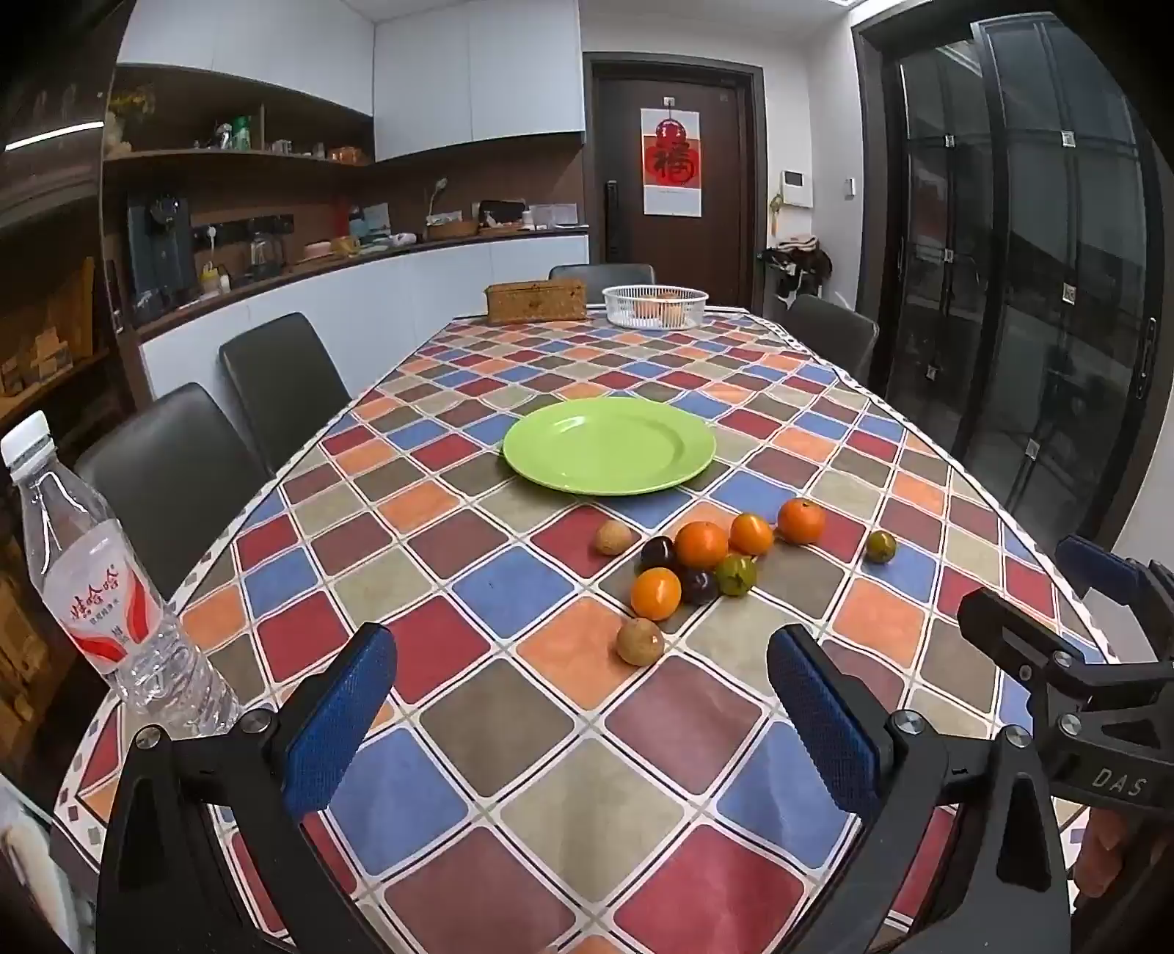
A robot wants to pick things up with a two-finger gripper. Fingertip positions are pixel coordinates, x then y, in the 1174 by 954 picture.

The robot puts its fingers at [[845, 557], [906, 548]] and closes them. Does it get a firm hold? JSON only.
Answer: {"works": true}

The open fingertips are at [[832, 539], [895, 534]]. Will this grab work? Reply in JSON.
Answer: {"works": false, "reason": "misses"}

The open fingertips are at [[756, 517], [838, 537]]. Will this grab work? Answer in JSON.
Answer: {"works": true}

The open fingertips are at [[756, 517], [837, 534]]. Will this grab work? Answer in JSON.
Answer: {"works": true}

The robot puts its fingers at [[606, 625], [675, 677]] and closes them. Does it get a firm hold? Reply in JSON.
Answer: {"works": true}

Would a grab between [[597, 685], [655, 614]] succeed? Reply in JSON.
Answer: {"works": false, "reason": "blocked"}

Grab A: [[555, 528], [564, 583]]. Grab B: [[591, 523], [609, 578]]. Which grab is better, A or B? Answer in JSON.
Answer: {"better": "B", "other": "misses"}

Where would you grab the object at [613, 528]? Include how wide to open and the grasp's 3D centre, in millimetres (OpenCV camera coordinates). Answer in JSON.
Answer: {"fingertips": [[587, 533], [617, 569]], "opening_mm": 49, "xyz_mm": [15, 39, 341]}

